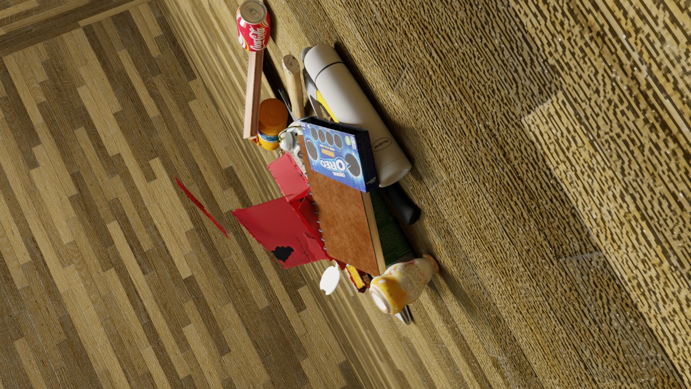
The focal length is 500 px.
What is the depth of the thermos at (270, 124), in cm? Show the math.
Edges: (277, 98), (265, 149)
True size across the view ≈ 13.7 cm
Size in the image = √((277 − 265)² + (149 − 98)²) = 52 px
Distance = focal length × true size / size in the image = 500 × 13.7 / 52 = 131.7 cm
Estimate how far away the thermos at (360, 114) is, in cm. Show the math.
Edges: (308, 48), (399, 180)
True size across the view ≈ 22.5 cm
Size in the image = √((399 − 308)² + (180 − 48)²) = 160 px
Distance = focal length × true size / size in the image = 500 × 22.5 / 160 = 70.3 cm
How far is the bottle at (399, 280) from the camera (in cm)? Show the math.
Edges: (375, 304), (435, 260)
True size across the view ≈ 11.3 cm
Size in the image = √((435 − 375)² + (304 − 260)²) = 74 px
Distance = focal length × true size / size in the image = 500 × 11.3 / 74 = 76.4 cm
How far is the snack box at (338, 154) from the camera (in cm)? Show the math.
Edges: (298, 120), (378, 186)
True size across the view ≈ 14.5 cm
Size in the image = √((378 − 298)² + (186 − 120)²) = 104 px
Distance = focal length × true size / size in the image = 500 × 14.5 / 104 = 69.7 cm
